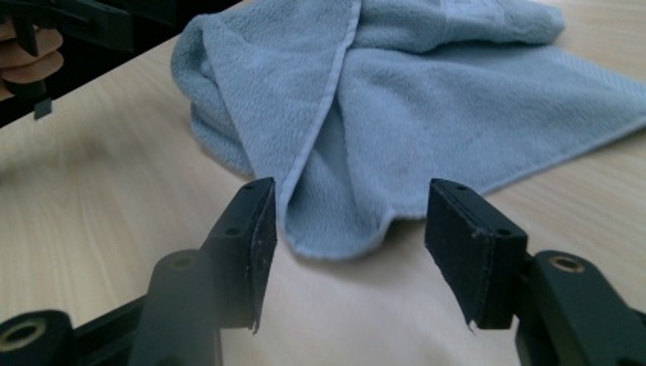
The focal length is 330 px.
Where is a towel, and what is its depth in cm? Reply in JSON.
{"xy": [361, 96], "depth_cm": 21.4}
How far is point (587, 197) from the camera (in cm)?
17.5
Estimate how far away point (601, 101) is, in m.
0.194
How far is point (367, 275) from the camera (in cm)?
17.2
